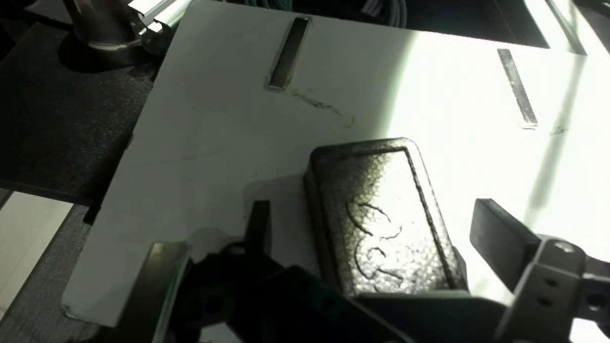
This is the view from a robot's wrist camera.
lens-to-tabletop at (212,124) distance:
20.6 centimetres
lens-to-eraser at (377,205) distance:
15.1 centimetres
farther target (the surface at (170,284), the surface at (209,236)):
the surface at (209,236)
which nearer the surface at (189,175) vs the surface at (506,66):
the surface at (189,175)
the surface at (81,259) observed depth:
17.0 centimetres
